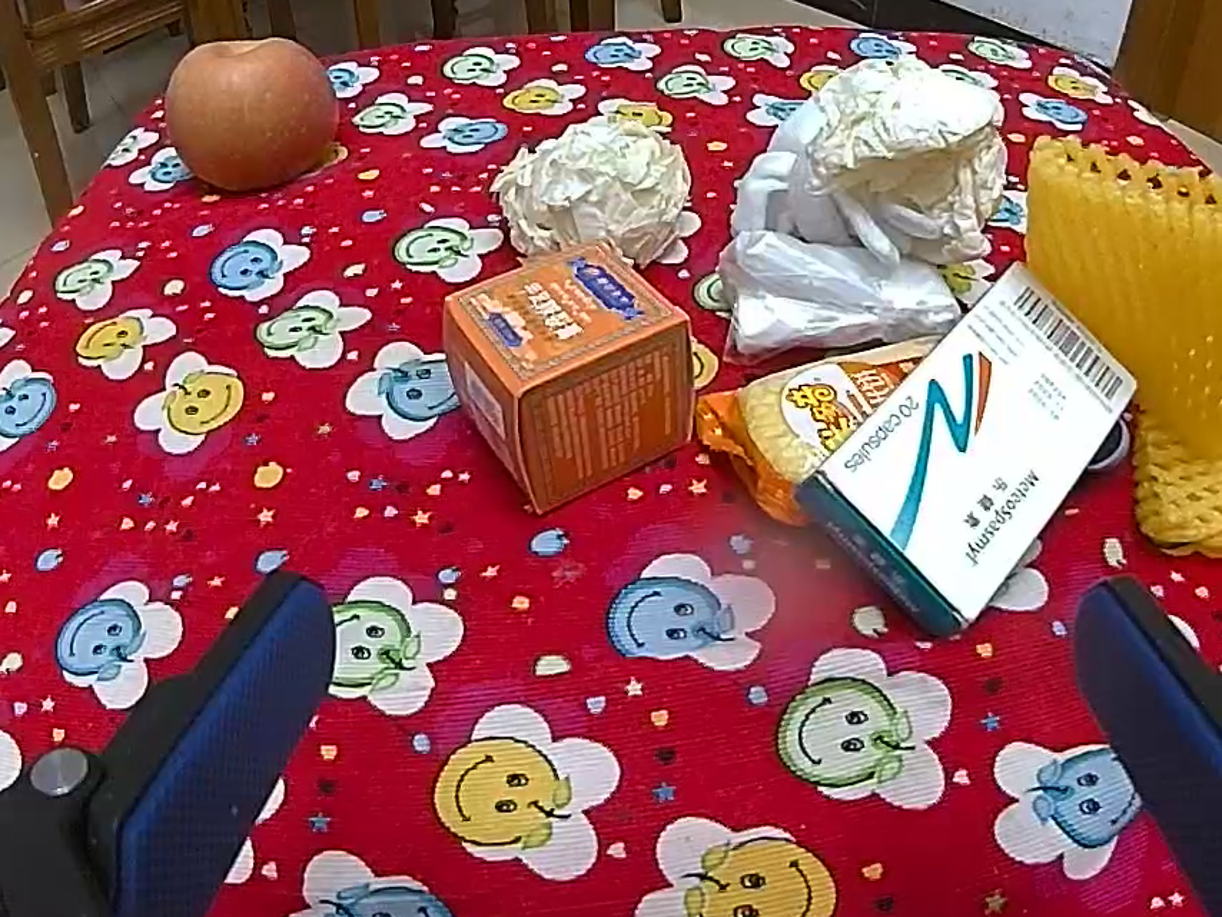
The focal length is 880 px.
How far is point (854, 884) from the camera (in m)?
0.148
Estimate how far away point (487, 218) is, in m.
0.325
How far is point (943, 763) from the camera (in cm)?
16.8
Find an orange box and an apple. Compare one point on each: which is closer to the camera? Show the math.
Orange box: pixel (565, 352), depth ≈ 20.3 cm
Apple: pixel (248, 106), depth ≈ 31.3 cm
Comparison: 20.3 < 31.3
Closer to the camera: orange box
